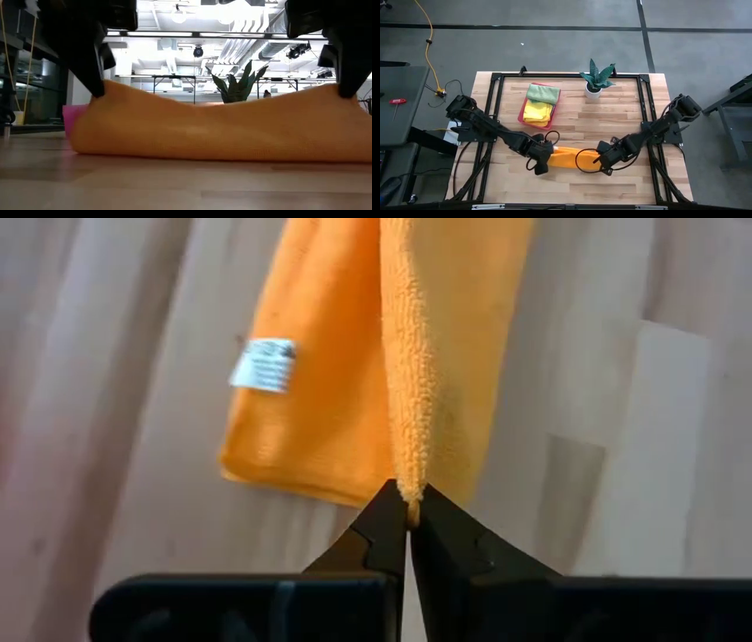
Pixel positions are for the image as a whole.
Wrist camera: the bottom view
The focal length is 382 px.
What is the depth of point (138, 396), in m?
0.163
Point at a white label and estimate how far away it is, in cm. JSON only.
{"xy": [265, 364], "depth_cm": 15.2}
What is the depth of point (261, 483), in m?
0.158
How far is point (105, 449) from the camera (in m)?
0.160
